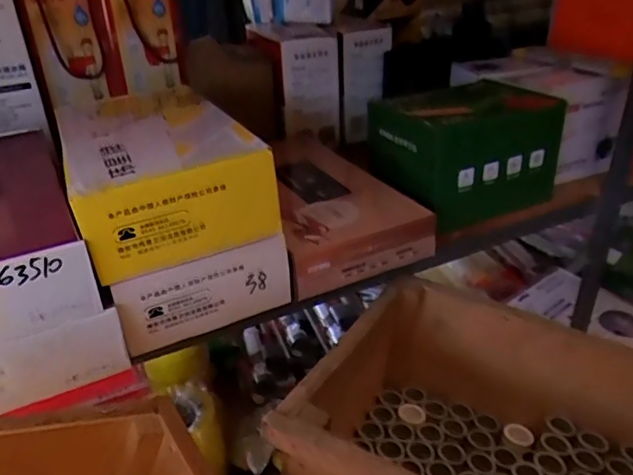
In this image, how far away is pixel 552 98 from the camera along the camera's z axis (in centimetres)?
73.9

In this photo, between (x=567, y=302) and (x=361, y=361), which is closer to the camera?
(x=361, y=361)

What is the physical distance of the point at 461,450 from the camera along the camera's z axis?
2.022 ft

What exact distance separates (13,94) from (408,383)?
0.71m

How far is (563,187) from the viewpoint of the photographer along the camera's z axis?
806mm

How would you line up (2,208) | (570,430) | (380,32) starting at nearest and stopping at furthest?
(570,430)
(2,208)
(380,32)

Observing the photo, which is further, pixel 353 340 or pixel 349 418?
pixel 349 418

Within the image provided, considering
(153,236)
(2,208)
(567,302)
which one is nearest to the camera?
(153,236)

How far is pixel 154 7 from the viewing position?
0.91 m

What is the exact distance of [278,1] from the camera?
3.477ft

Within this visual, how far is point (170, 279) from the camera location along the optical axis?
504 mm

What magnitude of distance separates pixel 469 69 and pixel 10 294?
0.76 m

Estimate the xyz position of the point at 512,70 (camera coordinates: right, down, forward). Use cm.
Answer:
(31.6, -26.9, 86.5)

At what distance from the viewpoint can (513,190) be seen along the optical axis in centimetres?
72.1

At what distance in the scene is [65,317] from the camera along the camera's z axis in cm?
46.2

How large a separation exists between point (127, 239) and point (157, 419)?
156mm

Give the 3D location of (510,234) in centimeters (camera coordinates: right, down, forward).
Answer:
(26.6, -0.4, 73.8)

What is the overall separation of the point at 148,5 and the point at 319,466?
803mm

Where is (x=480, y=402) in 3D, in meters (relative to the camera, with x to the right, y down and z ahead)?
(0.203, 0.205, 0.667)

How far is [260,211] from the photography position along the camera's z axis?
511 millimetres

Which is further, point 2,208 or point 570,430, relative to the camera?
point 2,208

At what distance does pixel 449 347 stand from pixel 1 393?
0.47m

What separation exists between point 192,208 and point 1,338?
18.8cm
